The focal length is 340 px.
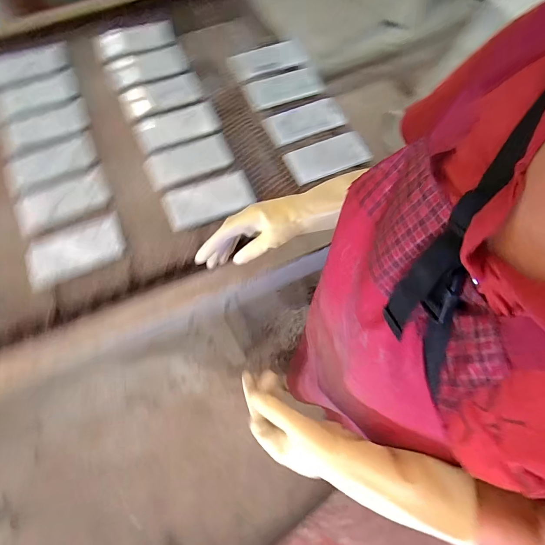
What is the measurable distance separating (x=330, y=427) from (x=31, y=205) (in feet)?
2.34

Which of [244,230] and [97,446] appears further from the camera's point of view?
[97,446]

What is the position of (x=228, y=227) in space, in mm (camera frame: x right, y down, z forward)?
(-62, -64, 486)

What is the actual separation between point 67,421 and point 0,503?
32.4 centimetres

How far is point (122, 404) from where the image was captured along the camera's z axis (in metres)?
1.24

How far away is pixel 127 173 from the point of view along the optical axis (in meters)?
0.75

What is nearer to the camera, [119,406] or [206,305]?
[206,305]

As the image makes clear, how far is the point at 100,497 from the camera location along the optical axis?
1.22 m

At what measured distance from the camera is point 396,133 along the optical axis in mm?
1626

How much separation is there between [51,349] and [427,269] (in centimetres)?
57.6

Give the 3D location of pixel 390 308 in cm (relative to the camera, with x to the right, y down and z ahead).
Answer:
(9.8, 3.0, 28.6)

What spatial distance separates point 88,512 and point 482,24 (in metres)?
2.21

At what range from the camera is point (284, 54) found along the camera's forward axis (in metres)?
1.05

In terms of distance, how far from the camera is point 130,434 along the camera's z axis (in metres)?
1.24

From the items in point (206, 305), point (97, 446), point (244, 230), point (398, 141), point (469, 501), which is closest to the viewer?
point (469, 501)

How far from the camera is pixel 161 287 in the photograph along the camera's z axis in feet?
2.00

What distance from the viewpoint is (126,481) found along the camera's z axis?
119.2 cm

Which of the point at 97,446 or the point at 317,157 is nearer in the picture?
the point at 317,157

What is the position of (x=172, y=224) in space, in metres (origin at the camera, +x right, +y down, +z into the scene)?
(-0.192, -0.093, 0.662)

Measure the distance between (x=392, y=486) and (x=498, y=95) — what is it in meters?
0.35

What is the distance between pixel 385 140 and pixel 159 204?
1.31m

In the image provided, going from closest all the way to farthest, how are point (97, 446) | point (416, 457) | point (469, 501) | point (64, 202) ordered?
point (469, 501), point (416, 457), point (64, 202), point (97, 446)

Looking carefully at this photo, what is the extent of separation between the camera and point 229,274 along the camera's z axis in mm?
608
